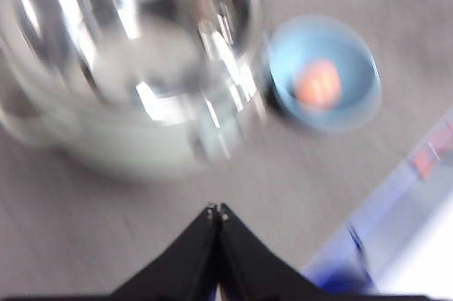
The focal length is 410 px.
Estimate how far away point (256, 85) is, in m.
0.374
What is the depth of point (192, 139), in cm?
36.6
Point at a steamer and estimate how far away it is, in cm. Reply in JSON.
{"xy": [131, 136], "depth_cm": 34.0}
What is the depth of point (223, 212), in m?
0.123
